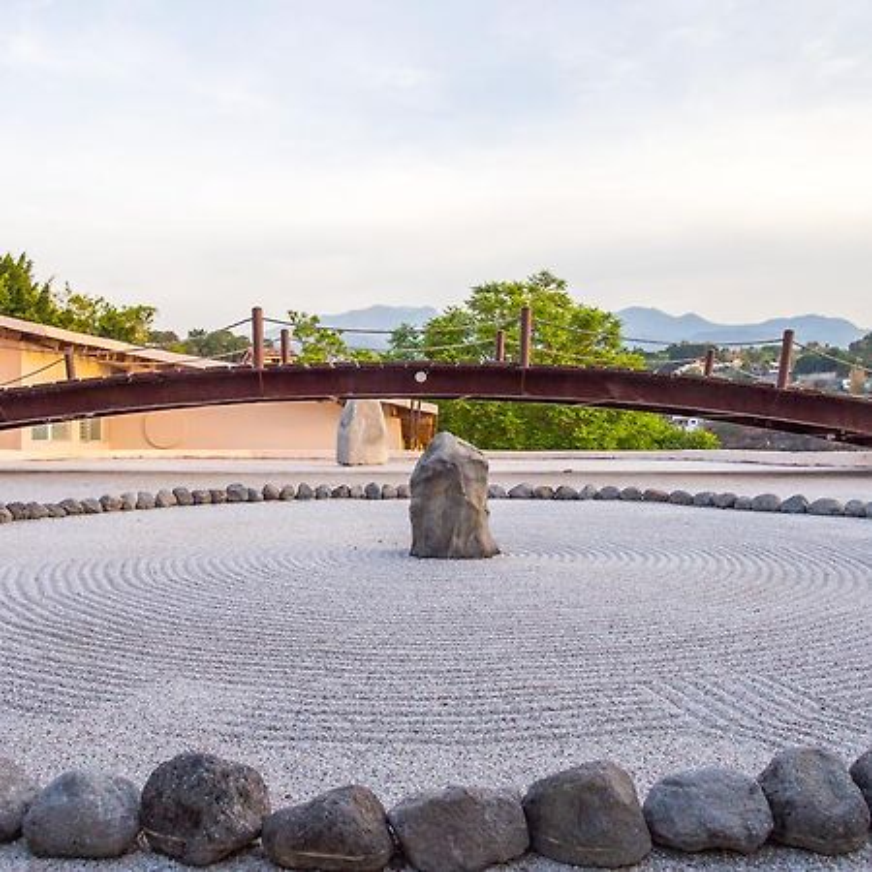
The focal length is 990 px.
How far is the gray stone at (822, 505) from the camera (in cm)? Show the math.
Opposite edges: (807, 506), (843, 506)
True size ≈ 27.9 cm
Size in pixels = 843 - 807 = 36 px
Depth = focal length × true size / size in pixels = 990 × 27.9 / 36 = 767.2 cm
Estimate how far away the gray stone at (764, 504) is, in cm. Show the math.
Opposite edges: (751, 502), (781, 502)
True size ≈ 23.8 cm
Size in pixels = 781 - 751 = 30 px
Depth = focal length × true size / size in pixels = 990 × 23.8 / 30 = 785.4 cm
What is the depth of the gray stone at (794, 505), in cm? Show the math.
Opposite edges: (780, 504), (808, 504)
True size ≈ 21.5 cm
Size in pixels = 808 - 780 = 28 px
Depth = focal length × true size / size in pixels = 990 × 21.5 / 28 = 760.2 cm
